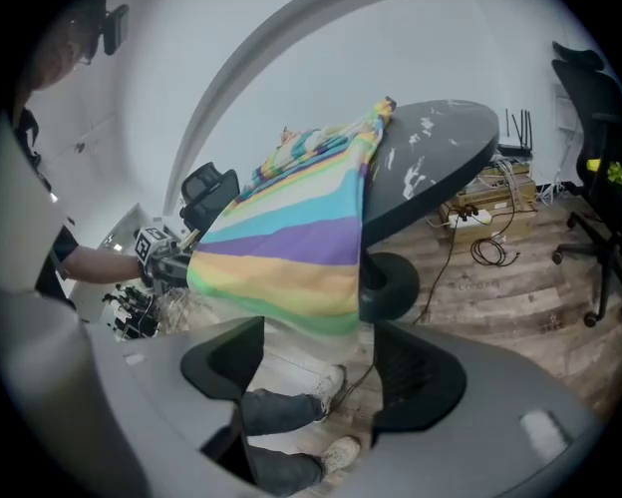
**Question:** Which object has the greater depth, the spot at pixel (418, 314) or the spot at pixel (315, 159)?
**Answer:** Farther: the spot at pixel (418, 314)

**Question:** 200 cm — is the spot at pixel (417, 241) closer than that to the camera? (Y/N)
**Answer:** Y

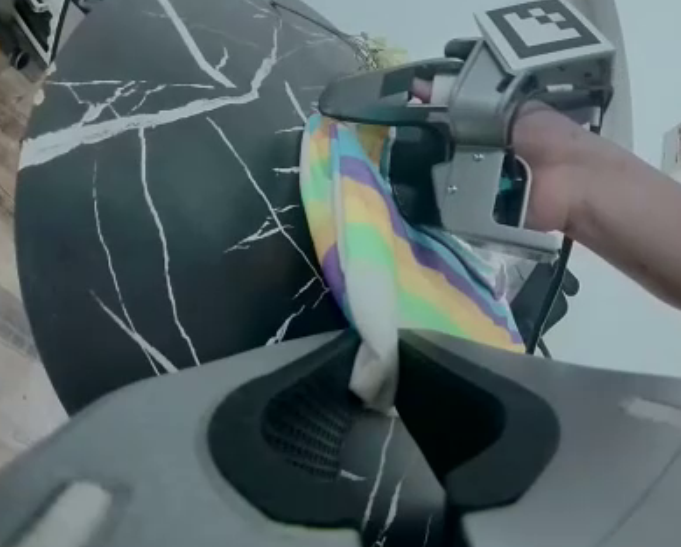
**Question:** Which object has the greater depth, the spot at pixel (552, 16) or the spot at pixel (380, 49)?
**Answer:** Farther: the spot at pixel (380, 49)

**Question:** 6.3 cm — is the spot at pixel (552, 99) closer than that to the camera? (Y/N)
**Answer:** N

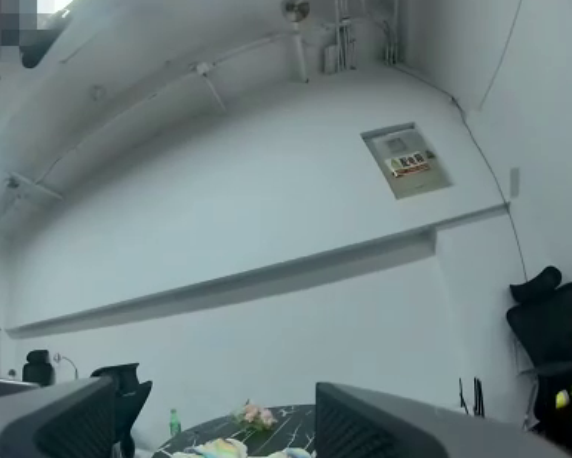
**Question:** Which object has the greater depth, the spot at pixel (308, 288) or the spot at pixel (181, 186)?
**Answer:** Farther: the spot at pixel (181, 186)

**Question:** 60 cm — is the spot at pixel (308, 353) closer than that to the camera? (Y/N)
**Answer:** N

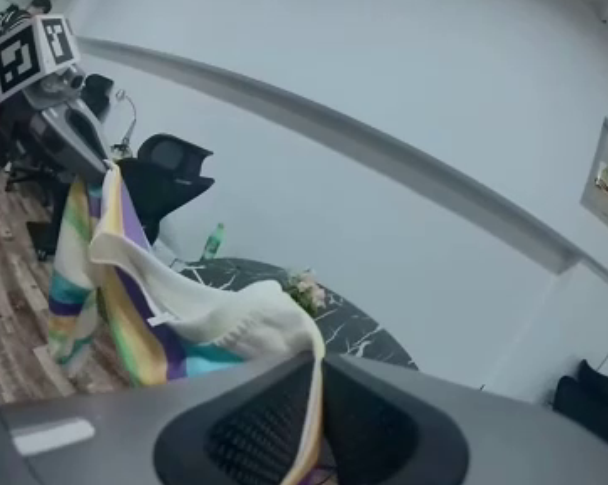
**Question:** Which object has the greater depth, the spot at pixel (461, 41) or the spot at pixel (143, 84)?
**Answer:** Farther: the spot at pixel (143, 84)

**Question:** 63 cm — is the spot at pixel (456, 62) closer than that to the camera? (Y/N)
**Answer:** N

